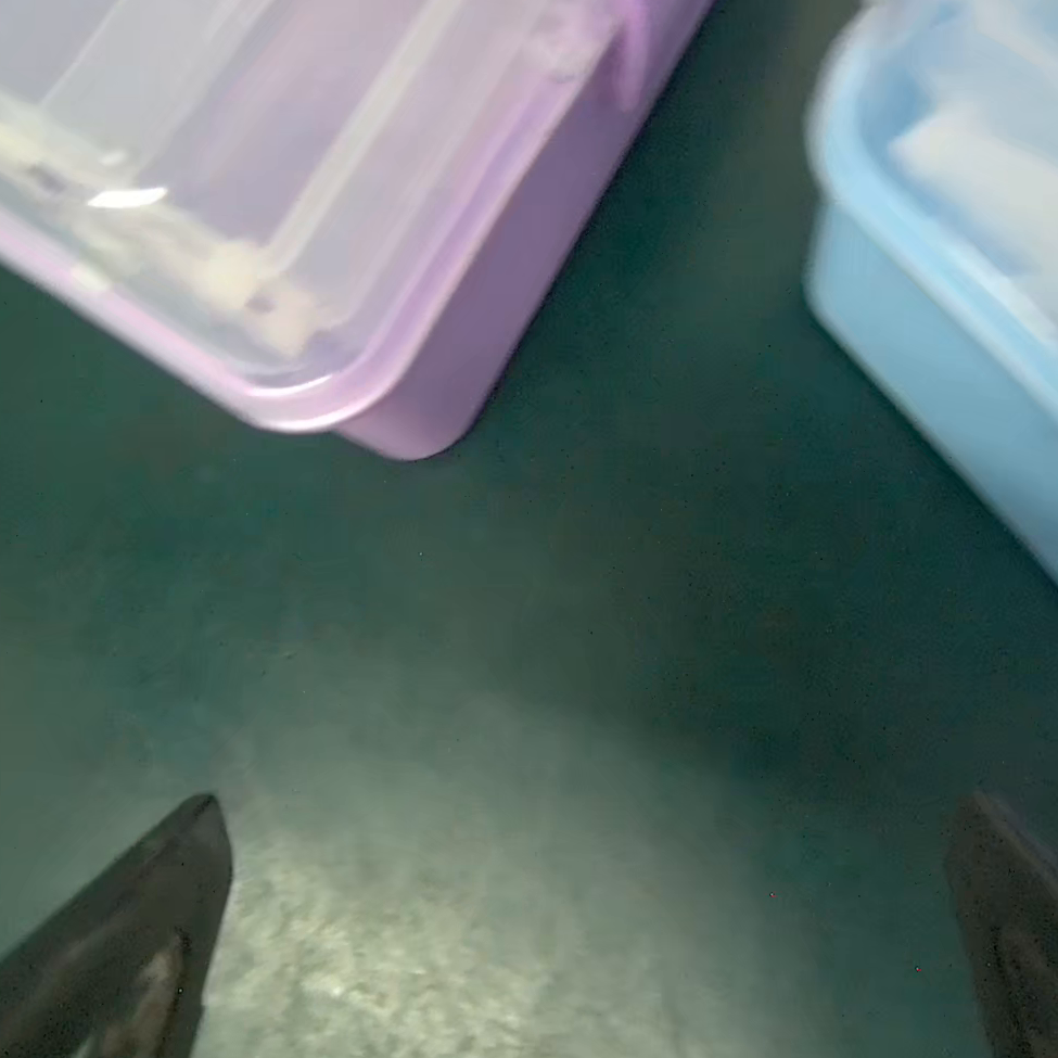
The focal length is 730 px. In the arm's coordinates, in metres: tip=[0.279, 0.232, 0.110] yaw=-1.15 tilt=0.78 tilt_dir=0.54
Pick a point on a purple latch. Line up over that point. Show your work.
Purple latch: at (644, 3)
Spot straight below the gripper: (611, 767)
Offset right in the picture ≈ 0.014 m
Offset up in the picture ≈ 0.157 m
Picture right, in the arm's axes = (cos(yaw), sin(yaw)) = (cos(-1.15), sin(-1.15)) = (0.408, -0.913)
Picture up, in the arm's axes = (-sin(yaw), cos(yaw)) = (0.913, 0.408)
Move = offset right × picture right + offset up × picture up = 0.014 × (0.408, -0.913) + 0.157 × (0.913, 0.408) = (0.149, 0.051) m
New position = tip + move = (0.279, 0.232) + (0.149, 0.051) = (0.428, 0.283) m
Length of the move = √(0.149² + 0.051²) = 0.157 m
Lined up before moving (within 0.02 m)? 0.157 ≥ 0.02, so no
